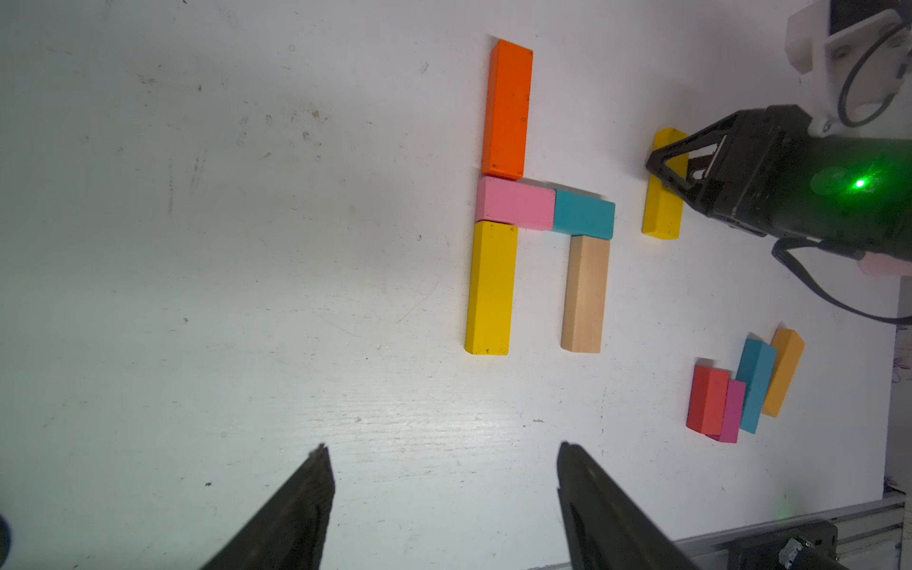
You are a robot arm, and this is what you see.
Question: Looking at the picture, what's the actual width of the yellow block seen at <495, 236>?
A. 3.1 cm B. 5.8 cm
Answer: A.

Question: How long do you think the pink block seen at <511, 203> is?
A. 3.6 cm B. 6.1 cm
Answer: B.

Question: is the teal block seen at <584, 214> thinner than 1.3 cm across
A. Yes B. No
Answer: B.

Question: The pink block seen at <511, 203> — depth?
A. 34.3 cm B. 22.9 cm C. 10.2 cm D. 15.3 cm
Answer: B.

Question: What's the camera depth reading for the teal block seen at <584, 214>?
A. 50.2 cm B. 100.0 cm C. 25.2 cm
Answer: C.

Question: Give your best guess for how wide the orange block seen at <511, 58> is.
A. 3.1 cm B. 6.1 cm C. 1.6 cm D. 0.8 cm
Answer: A.

